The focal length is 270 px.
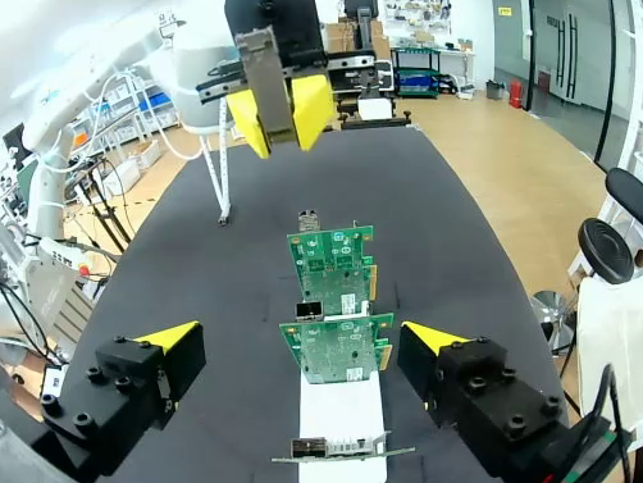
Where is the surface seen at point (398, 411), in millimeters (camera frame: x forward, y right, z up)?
(218, 77, -166)

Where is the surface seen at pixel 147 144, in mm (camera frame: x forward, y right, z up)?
(2936, -2338, 1306)

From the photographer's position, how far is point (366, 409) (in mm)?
216

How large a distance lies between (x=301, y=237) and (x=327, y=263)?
3.3 centimetres

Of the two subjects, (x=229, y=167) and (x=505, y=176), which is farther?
(x=505, y=176)

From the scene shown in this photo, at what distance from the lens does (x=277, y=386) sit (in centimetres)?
25.3

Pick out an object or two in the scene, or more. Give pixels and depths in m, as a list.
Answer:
- network cards [336, 346]: 0.167 m

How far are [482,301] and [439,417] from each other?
0.28 meters

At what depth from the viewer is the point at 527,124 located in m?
2.46

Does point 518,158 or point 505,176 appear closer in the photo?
point 505,176

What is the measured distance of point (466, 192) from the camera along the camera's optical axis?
1.472ft

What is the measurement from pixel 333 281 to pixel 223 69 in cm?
19.6

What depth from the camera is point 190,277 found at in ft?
1.25

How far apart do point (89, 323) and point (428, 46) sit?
4523mm

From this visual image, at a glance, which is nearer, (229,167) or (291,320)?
(291,320)

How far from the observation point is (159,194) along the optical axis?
222.4 centimetres

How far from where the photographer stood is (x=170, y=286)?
0.37 metres

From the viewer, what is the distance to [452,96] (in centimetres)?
324.5
